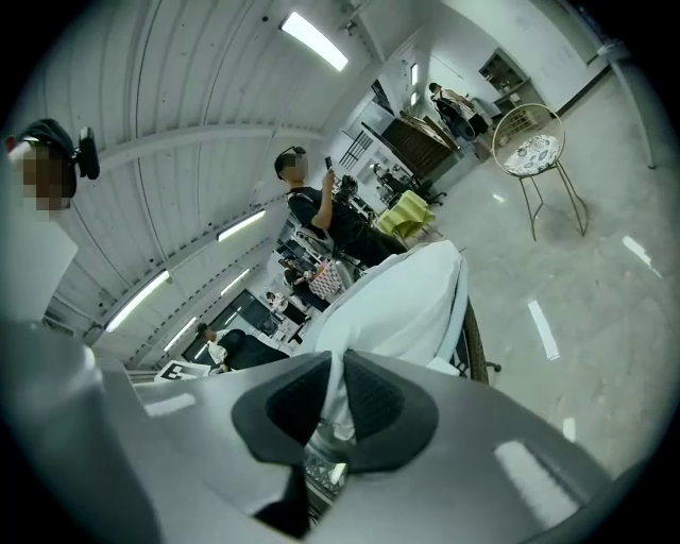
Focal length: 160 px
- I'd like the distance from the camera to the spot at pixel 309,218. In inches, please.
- Roughly 42.5 in.
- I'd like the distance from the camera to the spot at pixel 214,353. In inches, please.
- Roughly 65.0 in.
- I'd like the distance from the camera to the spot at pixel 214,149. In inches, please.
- Roughly 55.7 in.
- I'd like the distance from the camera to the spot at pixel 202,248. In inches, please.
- Roughly 91.9 in.
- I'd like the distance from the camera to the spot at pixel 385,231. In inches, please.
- Roughly 79.2 in.
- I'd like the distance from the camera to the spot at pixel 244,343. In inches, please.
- Roughly 52.1 in.
